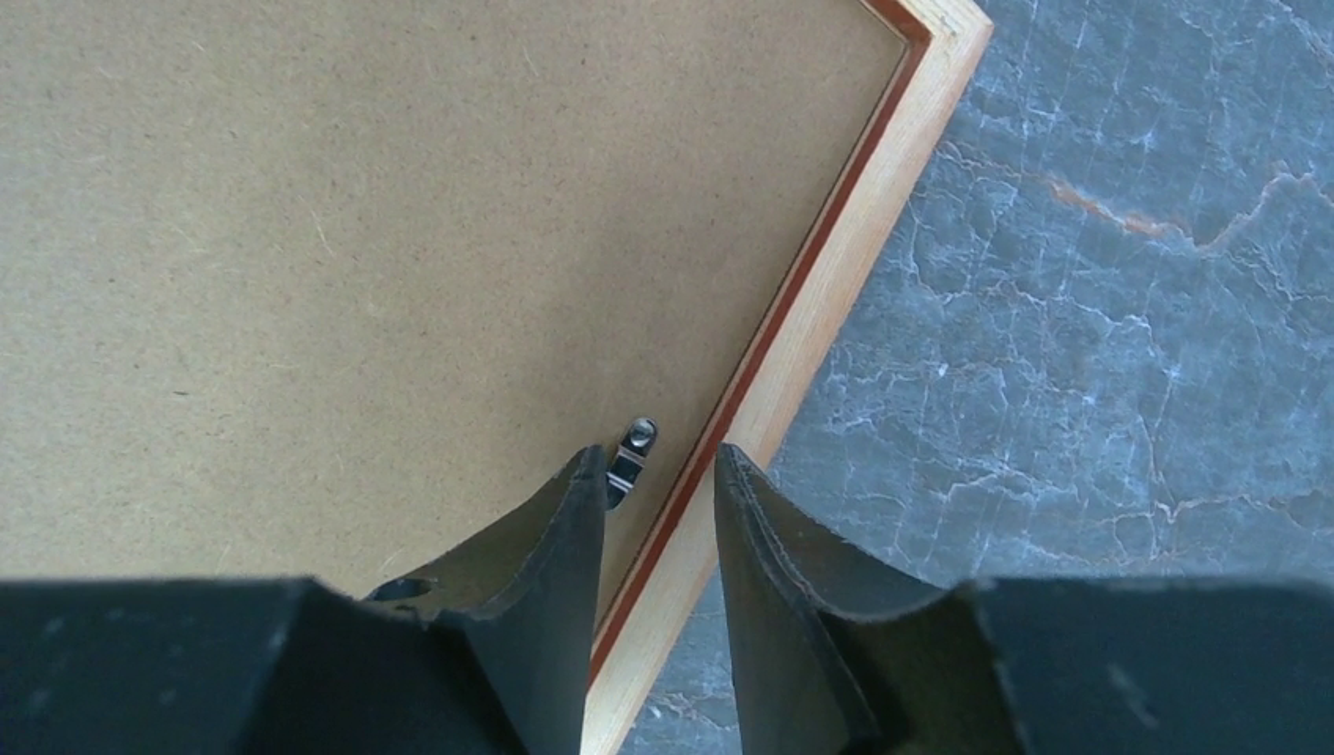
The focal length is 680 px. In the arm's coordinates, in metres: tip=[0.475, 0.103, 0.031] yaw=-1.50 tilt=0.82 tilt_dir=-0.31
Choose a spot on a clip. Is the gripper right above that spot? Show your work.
Clip: pixel (633, 444)
Going straight down, the gripper lands at: (642, 448)
Gap right in the image ~ -0.002 m
Gap up in the image ~ 0.001 m
Image right, in the arm's axes = (cos(yaw), sin(yaw)) = (cos(-1.50), sin(-1.50)) = (0.071, -0.997)
Image up, in the arm's axes = (-sin(yaw), cos(yaw)) = (0.997, 0.071)
Move = gap right * image right + gap up * image up = -0.002 * (0.071, -0.997) + 0.001 * (0.997, 0.071) = (0.001, 0.002) m
Target = tip + move = (0.475, 0.103) + (0.001, 0.002) = (0.476, 0.105) m
Length of the move = sqrt(0.001**2 + 0.002**2) = 0.002 m
Lined up (within 0.02 m)? 0.002 < 0.02, so yes
